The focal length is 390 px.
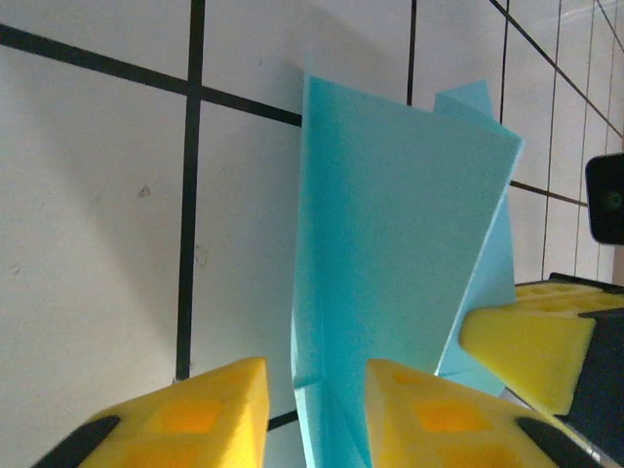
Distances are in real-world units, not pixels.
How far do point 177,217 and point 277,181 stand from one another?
0.04m

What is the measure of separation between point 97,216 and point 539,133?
0.998 feet

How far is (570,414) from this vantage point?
0.12 meters

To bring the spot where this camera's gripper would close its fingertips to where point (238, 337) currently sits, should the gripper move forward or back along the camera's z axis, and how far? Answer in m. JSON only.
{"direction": "forward", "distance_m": 0.022}

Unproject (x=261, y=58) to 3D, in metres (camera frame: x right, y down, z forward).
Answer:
(-0.015, -0.054, 0.116)

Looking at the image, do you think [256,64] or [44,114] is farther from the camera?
[256,64]

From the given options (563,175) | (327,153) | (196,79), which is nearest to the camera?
(196,79)

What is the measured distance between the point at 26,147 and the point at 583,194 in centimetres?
45.1

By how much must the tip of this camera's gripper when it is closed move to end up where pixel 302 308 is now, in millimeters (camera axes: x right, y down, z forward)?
(-4, -9, 38)

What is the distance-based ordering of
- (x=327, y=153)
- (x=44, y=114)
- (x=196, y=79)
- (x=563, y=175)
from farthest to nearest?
(x=563, y=175) > (x=327, y=153) > (x=196, y=79) > (x=44, y=114)

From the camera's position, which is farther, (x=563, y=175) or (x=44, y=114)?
(x=563, y=175)

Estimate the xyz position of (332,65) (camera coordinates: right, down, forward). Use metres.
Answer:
(0.008, -0.060, 0.136)

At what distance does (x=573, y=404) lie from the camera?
122 millimetres

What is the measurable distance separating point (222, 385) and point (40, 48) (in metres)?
0.08

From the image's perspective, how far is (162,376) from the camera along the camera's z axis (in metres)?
0.10

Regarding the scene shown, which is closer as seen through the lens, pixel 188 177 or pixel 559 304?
pixel 188 177

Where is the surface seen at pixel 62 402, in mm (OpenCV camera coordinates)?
(-55, 37, 85)

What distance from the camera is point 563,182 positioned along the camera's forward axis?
1.090 feet

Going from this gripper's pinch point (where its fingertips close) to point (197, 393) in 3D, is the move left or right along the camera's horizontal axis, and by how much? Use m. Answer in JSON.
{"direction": "left", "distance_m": 0.023}

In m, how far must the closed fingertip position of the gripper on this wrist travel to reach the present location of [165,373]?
0.04

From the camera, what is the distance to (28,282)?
0.262 ft

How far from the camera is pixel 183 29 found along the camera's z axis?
99 millimetres

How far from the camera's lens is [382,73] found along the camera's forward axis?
0.510 feet

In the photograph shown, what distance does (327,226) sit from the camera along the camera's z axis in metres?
0.13

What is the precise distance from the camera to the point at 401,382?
7.7 centimetres

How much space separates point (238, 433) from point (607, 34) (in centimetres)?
54.6

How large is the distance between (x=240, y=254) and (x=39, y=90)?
0.202ft
